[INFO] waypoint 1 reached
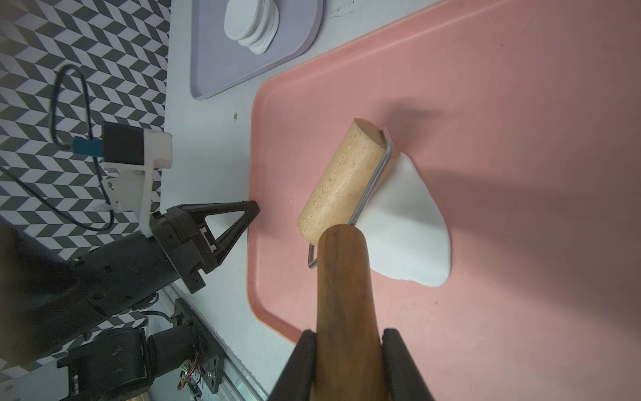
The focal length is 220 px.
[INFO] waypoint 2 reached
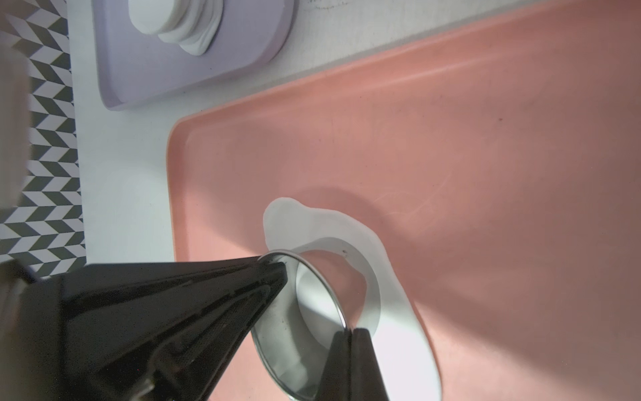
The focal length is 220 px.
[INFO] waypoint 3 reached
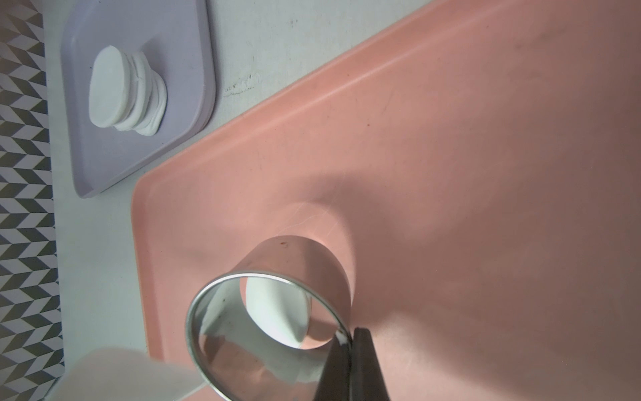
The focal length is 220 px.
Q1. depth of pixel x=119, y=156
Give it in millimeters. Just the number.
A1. 250

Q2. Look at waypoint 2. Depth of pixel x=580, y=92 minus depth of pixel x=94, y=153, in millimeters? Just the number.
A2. -260

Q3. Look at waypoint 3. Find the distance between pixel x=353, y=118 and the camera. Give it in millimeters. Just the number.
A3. 121

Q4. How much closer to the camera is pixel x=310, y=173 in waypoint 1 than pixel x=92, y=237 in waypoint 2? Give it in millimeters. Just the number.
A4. 150

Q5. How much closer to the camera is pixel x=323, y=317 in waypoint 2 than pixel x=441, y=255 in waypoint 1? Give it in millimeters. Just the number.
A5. 28

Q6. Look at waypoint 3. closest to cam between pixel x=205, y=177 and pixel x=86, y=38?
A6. pixel x=205, y=177

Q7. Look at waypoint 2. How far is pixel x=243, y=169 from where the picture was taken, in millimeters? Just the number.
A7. 177

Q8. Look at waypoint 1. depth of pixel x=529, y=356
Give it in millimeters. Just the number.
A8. 135

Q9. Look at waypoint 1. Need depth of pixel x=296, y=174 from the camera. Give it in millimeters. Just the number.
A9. 251

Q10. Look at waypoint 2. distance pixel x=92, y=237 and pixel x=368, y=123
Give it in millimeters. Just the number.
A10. 520

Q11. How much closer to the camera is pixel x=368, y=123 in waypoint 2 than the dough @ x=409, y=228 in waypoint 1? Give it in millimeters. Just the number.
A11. 50

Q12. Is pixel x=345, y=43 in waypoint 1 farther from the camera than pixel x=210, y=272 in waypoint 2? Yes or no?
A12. yes

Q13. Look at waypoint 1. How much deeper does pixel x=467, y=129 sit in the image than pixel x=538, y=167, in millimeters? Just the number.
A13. 22

